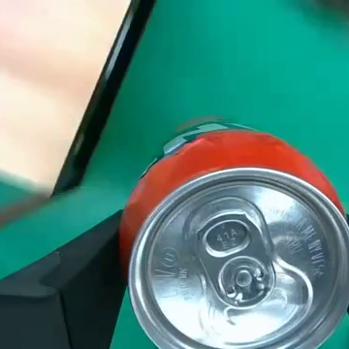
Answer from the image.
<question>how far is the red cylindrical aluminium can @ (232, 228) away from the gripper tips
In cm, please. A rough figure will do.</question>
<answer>Looks like 3 cm.</answer>
